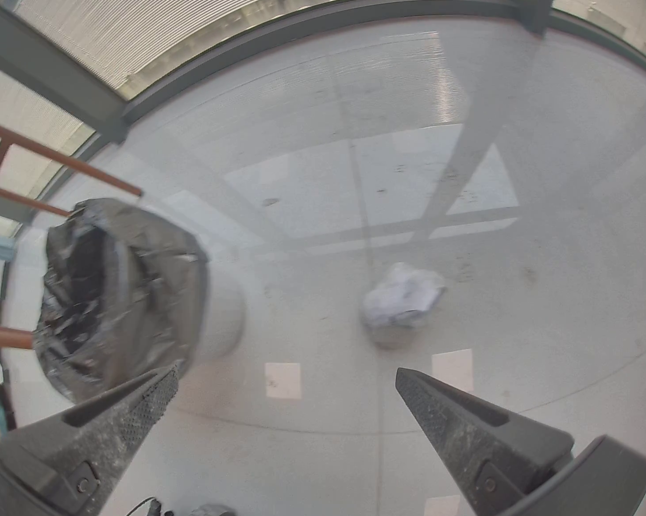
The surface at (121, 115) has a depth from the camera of 59.0 centimeters.
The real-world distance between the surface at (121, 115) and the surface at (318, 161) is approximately 86.5 centimeters.
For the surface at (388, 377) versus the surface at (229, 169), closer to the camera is the surface at (388, 377).
